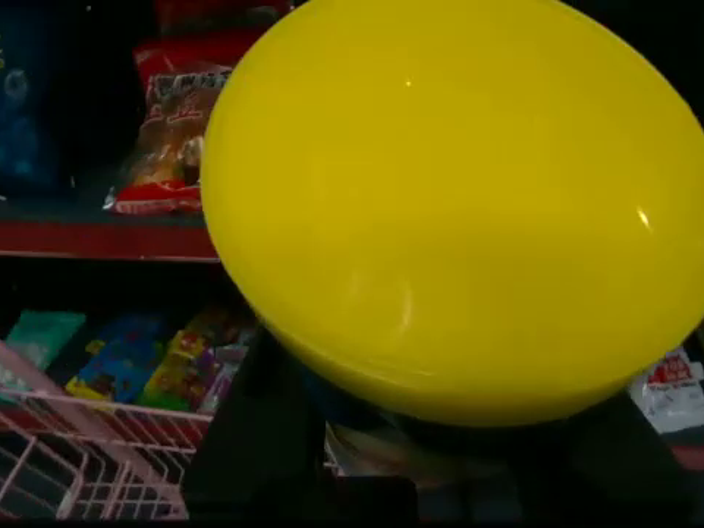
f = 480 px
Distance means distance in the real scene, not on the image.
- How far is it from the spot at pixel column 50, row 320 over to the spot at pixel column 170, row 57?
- 25.3 in.
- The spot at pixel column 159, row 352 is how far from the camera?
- 35.3 in.
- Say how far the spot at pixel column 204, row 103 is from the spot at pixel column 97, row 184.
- 7.1 in.
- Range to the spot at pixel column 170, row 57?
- 24.1 in.
